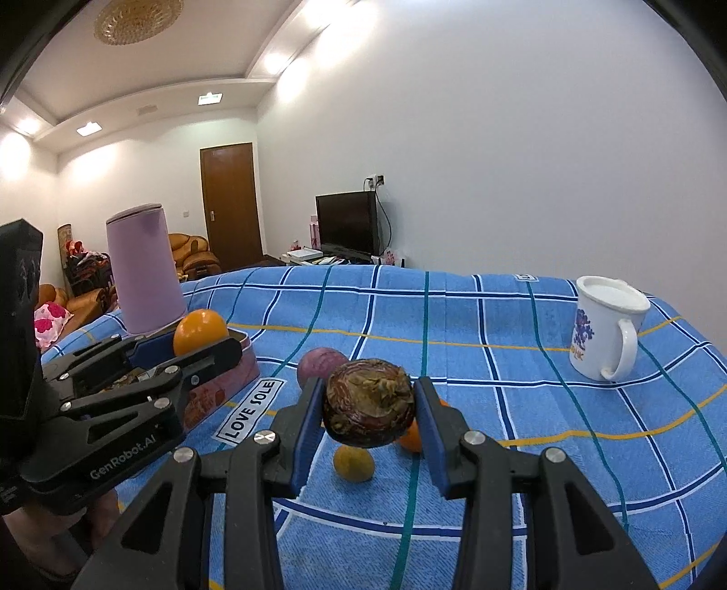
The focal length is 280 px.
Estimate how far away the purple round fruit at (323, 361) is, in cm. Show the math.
Actual size ≈ 4.5 cm
Opposite edges: (296, 372), (343, 354)
Size in pixels = √((343 - 296)² + (372 - 354)²) = 50 px
Depth = focal length × actual size / size in pixels = 280 × 4.5 / 50 = 25.2 cm
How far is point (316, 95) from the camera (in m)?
2.076
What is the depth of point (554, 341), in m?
0.309
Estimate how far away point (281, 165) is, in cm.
308.4
